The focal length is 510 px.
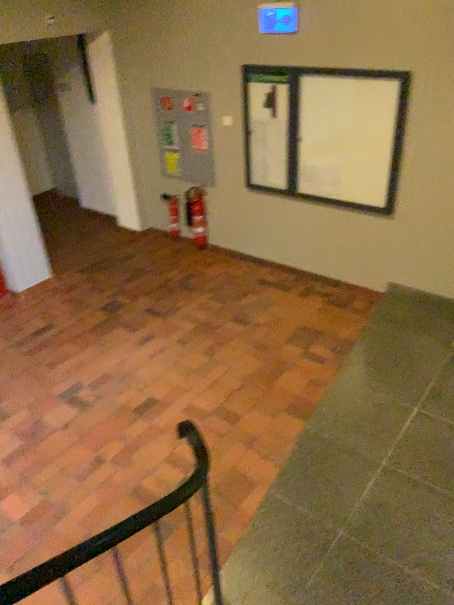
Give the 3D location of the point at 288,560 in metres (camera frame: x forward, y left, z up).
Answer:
(2.51, -0.31, -1.31)

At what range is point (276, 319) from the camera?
4.58m

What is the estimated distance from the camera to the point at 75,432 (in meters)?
3.54

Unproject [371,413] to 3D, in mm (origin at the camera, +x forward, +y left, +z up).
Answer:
(3330, -952, -771)

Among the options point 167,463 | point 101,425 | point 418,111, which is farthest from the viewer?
point 418,111

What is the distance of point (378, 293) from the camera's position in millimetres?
4762

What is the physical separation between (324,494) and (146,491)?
1.06 metres

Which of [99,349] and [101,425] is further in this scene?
[99,349]

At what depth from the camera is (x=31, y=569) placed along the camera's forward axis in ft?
8.87

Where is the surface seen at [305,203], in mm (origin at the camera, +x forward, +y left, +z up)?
(4887, -760, 892)

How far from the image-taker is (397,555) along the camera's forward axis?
251 centimetres

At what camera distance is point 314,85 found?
4270mm

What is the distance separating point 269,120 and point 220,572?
376cm

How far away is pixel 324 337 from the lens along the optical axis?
430 centimetres

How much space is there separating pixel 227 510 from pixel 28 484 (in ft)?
4.16

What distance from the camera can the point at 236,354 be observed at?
13.8 feet

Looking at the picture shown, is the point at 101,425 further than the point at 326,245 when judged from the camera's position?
No

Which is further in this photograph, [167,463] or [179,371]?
[179,371]

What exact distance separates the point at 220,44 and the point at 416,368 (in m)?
3.38

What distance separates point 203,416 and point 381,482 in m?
1.30

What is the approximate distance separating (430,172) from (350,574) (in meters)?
2.97

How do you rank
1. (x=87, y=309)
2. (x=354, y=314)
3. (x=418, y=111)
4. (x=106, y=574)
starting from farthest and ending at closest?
(x=87, y=309), (x=354, y=314), (x=418, y=111), (x=106, y=574)

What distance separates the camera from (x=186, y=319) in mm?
4691
